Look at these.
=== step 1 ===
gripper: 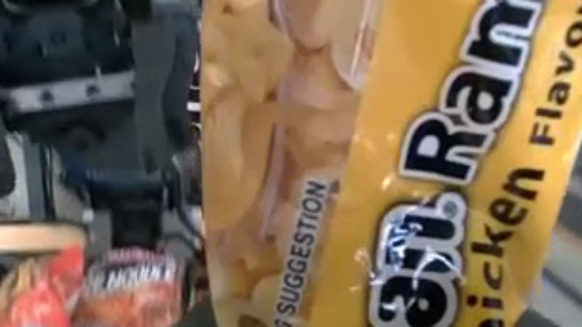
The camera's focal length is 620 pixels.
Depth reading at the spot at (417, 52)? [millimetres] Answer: Approximately 64 millimeters
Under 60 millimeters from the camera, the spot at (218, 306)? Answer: No
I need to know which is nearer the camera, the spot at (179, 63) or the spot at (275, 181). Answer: The spot at (275, 181)
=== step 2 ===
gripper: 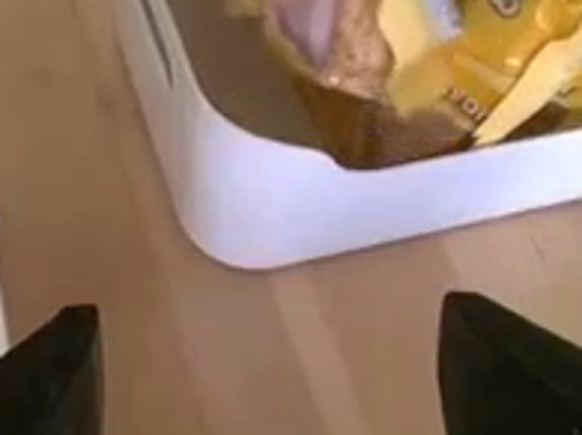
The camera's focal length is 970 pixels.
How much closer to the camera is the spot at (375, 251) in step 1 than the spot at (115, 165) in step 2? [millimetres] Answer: 249 millimeters
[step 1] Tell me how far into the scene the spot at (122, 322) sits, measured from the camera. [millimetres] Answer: Approximately 516 millimeters
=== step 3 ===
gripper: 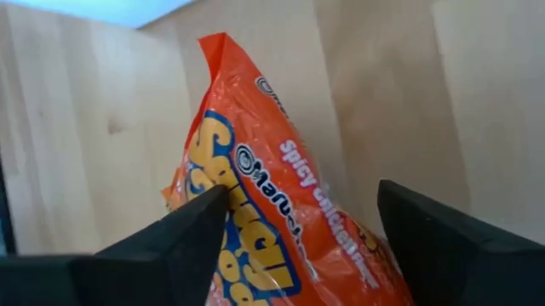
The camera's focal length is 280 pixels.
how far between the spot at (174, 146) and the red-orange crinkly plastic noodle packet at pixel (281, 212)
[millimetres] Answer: Approximately 121 millimeters
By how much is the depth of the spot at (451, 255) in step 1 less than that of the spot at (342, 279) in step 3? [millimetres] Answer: 21 millimeters
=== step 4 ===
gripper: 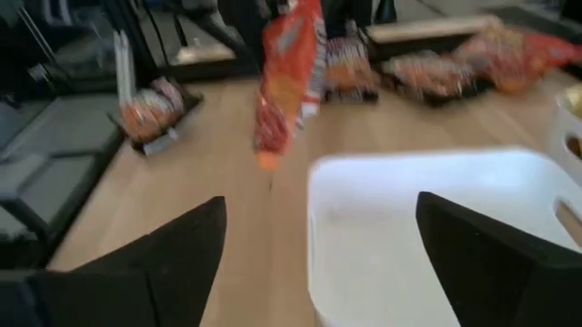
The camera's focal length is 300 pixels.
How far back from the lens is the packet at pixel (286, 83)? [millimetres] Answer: Approximately 216 millimeters
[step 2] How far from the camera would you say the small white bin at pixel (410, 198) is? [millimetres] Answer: Approximately 291 millimeters
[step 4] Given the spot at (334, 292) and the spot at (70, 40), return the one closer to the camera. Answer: The spot at (334, 292)
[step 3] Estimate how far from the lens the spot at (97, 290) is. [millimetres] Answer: Approximately 40 millimeters
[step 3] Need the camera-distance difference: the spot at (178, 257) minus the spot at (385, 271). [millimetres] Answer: Approximately -24 millimeters
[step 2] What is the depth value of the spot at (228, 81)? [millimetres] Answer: Approximately 334 millimeters
